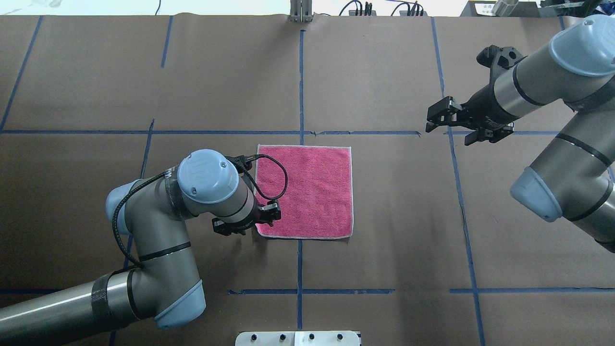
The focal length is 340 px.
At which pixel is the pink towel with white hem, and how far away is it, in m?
(316, 202), 0.829 m
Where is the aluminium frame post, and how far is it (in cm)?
(301, 10), 98.9 cm
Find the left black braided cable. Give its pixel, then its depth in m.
(125, 256), 0.781 m
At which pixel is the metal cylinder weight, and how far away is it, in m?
(502, 8), 1.079 m
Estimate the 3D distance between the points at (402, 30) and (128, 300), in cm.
98.3
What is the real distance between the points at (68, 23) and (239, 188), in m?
0.933
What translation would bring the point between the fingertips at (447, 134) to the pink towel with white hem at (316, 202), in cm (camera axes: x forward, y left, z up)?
12.4, 27.1, -15.2
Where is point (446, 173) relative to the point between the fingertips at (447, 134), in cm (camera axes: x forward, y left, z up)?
15.4, -6.2, -8.1
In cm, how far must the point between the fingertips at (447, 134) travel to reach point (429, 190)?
18.9
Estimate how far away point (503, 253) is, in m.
0.791
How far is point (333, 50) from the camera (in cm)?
99.5
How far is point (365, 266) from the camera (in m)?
0.778
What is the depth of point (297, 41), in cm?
100.6
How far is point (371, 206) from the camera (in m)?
0.829
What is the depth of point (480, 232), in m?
0.807
